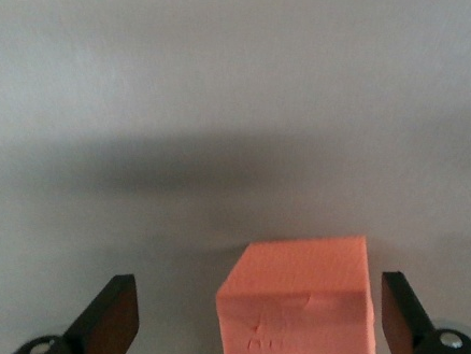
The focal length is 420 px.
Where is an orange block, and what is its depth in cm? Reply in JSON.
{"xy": [296, 309], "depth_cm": 14.2}
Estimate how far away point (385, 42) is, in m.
0.185
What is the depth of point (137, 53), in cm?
20.4
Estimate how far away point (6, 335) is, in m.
0.229
